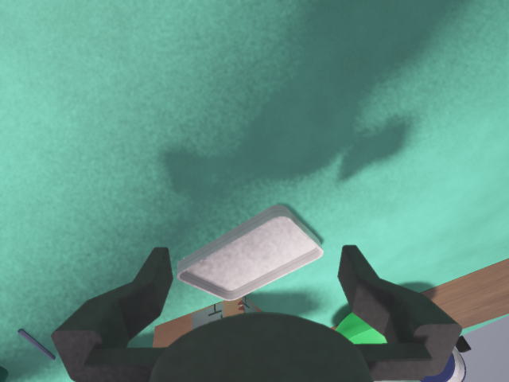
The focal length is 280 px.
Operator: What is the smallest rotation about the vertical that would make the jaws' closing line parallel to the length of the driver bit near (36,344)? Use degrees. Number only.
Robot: 85
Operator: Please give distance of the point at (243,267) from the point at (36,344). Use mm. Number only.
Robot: 206
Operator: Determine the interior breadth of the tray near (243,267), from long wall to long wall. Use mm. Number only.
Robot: 63
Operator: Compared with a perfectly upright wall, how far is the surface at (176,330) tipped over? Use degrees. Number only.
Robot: 0
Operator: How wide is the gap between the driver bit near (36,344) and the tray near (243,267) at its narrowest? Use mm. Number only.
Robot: 151
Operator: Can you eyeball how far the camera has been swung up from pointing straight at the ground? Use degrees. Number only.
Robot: 45
